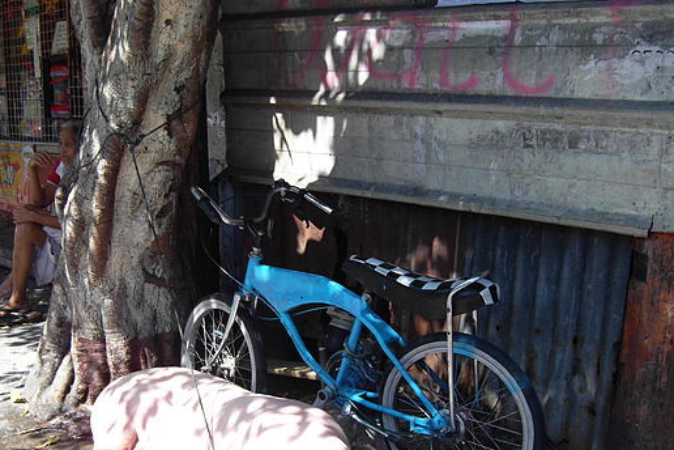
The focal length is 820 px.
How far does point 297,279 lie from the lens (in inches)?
167

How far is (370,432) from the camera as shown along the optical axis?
165 inches

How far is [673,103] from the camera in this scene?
348 cm

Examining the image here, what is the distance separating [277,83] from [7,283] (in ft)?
11.2

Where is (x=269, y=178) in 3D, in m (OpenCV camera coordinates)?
(-0.43, -0.29, 5.25)

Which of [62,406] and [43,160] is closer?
[62,406]

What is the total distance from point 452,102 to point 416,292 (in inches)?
41.1

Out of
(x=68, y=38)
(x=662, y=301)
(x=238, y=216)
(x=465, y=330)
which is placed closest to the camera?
(x=662, y=301)

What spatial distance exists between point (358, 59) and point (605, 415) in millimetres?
2272

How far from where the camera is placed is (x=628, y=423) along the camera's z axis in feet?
12.3

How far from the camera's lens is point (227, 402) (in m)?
3.82

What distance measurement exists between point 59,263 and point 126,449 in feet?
4.41

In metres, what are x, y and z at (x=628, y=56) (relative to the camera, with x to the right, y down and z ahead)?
(1.24, -0.71, 3.60)

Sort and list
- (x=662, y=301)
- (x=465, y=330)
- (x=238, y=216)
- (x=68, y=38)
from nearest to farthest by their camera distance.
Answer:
(x=662, y=301) → (x=465, y=330) → (x=238, y=216) → (x=68, y=38)

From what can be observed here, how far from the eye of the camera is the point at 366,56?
15.1 ft

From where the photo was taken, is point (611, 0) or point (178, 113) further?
point (178, 113)

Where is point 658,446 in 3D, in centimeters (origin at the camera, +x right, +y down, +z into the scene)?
(144, 99, 369)

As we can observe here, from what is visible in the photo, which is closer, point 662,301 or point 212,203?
point 662,301

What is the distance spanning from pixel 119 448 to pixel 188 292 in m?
1.19

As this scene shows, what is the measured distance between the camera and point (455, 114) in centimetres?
421

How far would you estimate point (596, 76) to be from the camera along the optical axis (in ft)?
12.2

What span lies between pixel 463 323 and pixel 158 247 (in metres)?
1.75

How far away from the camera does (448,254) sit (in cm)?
440
